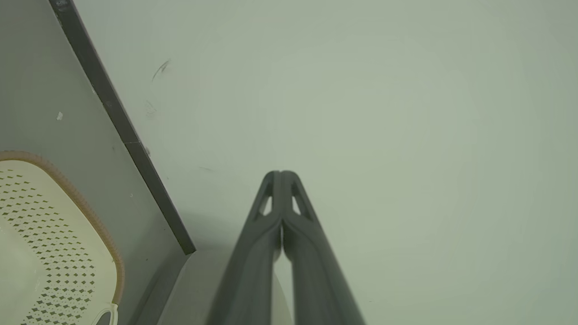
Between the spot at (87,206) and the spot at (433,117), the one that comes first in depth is the spot at (87,206).
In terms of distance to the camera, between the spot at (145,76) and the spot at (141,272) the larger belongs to the spot at (141,272).
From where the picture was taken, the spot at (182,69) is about 537 mm away.
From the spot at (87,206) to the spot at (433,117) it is 614 mm.
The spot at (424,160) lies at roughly 596 mm from the camera.
